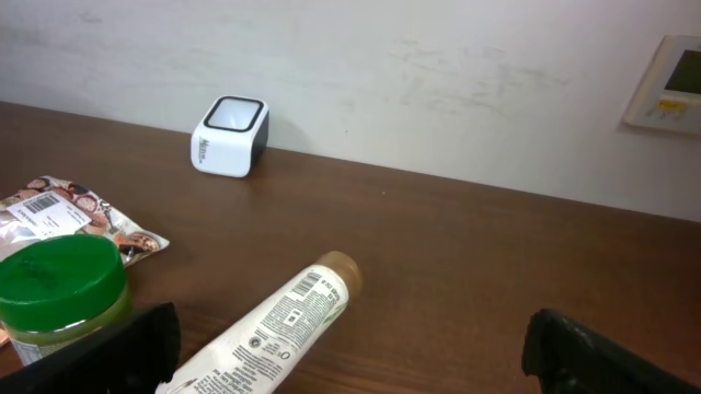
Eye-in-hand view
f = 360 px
Q: Taking the white barcode label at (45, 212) as the reference point, is the tube to the right or to the left in the picture?
A: Right.
Q: Versus the ribbed green lid, is the tube further right or further left in the image?
A: Right.
Q: The ribbed green lid is fixed. To meet it, should the white barcode label go farther from the camera or closer to the camera? Reply with one of those two words.
A: Closer.
